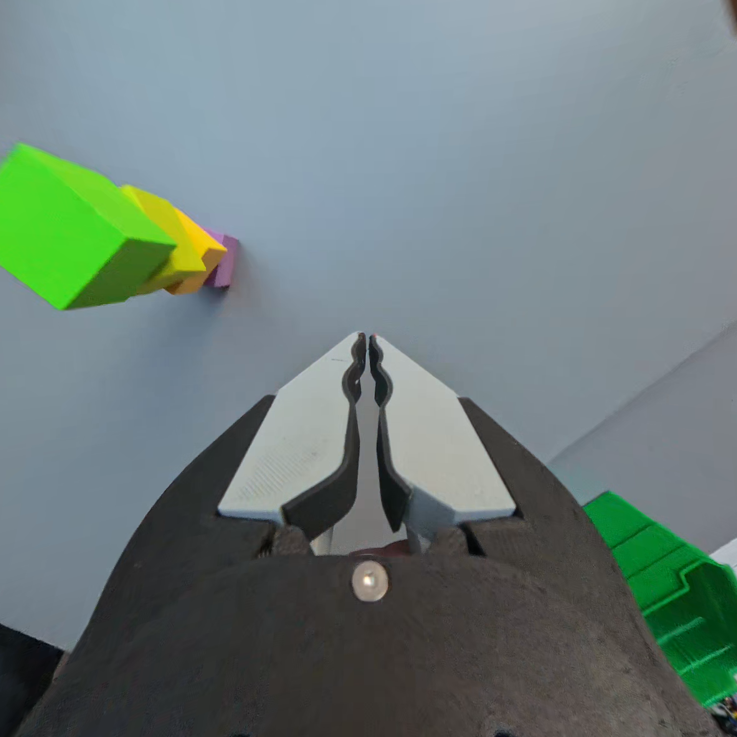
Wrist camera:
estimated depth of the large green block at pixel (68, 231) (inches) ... 2.8
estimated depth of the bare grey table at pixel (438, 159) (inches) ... 6.5
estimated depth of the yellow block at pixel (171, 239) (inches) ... 3.7
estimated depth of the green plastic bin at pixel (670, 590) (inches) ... 9.8
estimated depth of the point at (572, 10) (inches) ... 6.0
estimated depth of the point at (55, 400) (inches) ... 7.0
